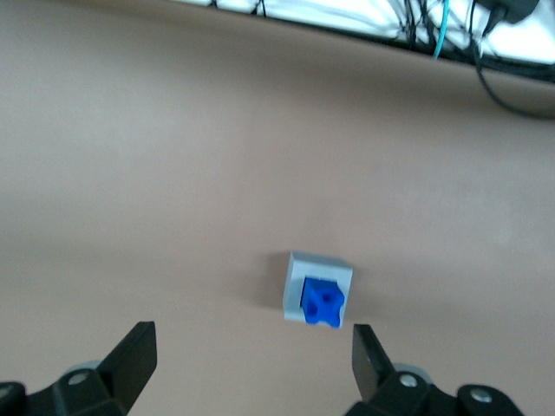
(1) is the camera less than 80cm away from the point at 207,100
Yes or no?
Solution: yes
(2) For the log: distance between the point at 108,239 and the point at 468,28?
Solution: about 70.0cm
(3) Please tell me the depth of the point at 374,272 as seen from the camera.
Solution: about 58.7cm
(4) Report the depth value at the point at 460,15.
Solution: about 54.2cm
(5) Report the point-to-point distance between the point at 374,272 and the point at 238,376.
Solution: about 30.4cm
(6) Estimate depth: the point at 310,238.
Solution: about 58.0cm
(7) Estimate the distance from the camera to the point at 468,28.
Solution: about 54.6cm
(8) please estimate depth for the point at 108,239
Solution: about 56.9cm
